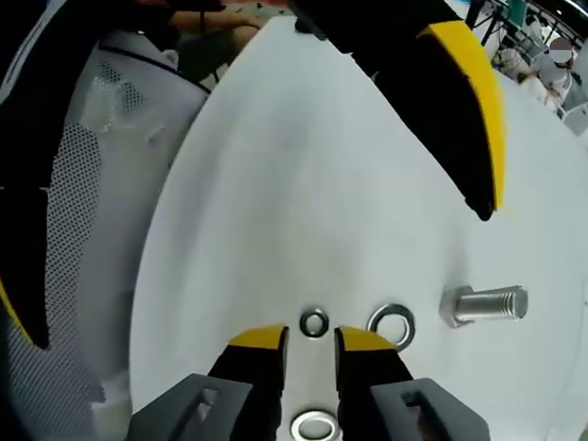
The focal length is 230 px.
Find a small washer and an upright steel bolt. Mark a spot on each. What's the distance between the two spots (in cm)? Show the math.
Small washer: at (314, 321), depth ≈ 13.4 cm
Upright steel bolt: at (483, 306), depth ≈ 9.2 cm
Difference across the image ≈ 9.6 cm
Depth difference = 13.4 − 9.2 = 4.2 cm
Straight-line distance = √(difference across the image² + depth difference²) = √(9.6² + 4.2²) = 10.5 cm
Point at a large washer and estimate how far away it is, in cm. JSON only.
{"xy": [390, 323], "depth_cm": 13.0}
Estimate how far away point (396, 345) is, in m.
0.126
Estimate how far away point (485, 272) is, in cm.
13.7
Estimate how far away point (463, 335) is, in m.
0.123
